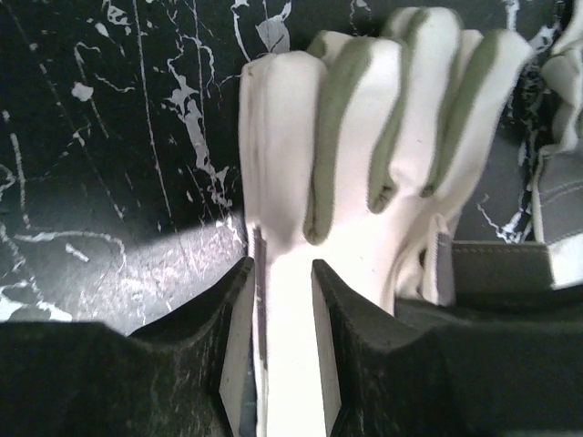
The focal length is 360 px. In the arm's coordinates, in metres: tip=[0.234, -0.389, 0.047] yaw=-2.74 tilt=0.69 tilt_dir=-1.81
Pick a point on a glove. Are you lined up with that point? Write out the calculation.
Glove: at (364, 137)
Spot straight below the gripper: (268, 253)
Offset right in the picture ≈ 0.033 m
Offset up in the picture ≈ 0.052 m
Picture right, in the arm's axes = (cos(yaw), sin(yaw)) = (cos(-2.74), sin(-2.74)) = (-0.920, -0.391)
Picture up, in the arm's axes = (-sin(yaw), cos(yaw)) = (0.391, -0.920)
Move = offset right * picture right + offset up * picture up = 0.033 * (-0.920, -0.391) + 0.052 * (0.391, -0.920) = (-0.010, -0.061) m
Goal = tip + move = (0.234, -0.389) + (-0.010, -0.061) = (0.224, -0.450) m
Distance to move = sqrt((-0.010)^2 + (-0.061)^2) = 0.062 m
Lined up (within 0.02 m)? 0.062 >= 0.02, so no
